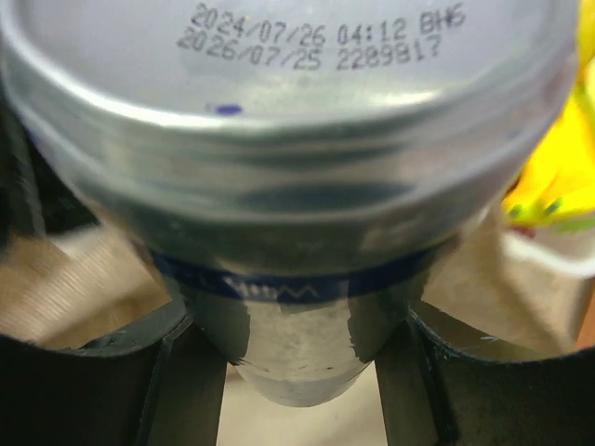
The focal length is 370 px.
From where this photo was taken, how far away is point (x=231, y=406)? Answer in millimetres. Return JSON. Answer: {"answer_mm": 369}
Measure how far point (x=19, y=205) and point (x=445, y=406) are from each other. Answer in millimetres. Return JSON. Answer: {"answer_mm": 176}
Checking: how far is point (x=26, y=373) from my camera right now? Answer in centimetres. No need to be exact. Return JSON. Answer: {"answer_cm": 4}
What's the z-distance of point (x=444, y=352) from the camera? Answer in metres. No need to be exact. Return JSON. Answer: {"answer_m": 0.07}
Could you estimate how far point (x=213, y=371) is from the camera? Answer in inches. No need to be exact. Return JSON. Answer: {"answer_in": 4}
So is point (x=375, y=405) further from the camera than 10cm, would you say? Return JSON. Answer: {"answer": true}
